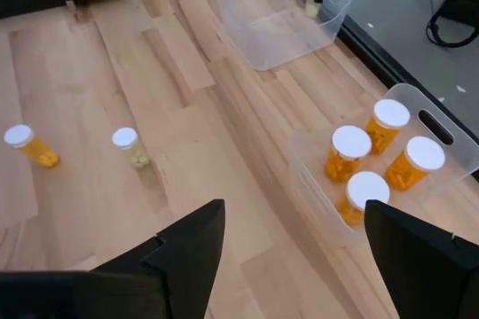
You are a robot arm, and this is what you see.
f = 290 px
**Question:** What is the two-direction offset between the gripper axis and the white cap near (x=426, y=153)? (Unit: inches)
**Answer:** Move 6.6 in to the right and 2.0 in down.

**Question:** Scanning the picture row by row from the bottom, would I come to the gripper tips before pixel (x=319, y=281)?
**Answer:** No.

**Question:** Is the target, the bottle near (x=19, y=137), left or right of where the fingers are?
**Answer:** The answer is left.

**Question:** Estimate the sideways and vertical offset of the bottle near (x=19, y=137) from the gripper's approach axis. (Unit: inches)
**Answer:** To center the bottle near (x=19, y=137) on the tool axis, the gripper moves 11.6 in to the left and 1.2 in down.

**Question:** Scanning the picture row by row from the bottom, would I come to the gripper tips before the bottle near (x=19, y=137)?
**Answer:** Yes.

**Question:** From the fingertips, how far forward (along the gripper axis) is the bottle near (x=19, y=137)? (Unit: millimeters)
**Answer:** About 213 mm.

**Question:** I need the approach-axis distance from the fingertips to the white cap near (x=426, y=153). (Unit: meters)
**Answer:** The white cap near (x=426, y=153) is 0.220 m ahead.

